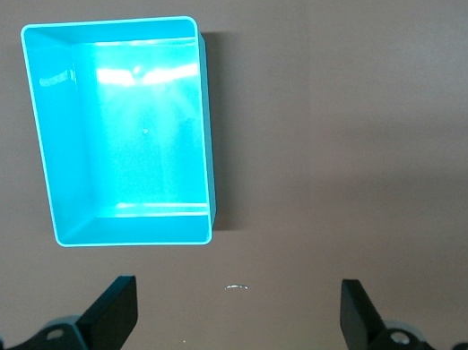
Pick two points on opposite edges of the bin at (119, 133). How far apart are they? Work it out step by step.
Actual size: about 32.3 cm
Edge pixels: (112, 20), (125, 245)
Apparent size = sqrt((125 - 112)^2 + (245 - 20)^2) = 225 px
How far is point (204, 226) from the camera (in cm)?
57.0
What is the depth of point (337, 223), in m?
0.613
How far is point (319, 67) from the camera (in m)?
0.561
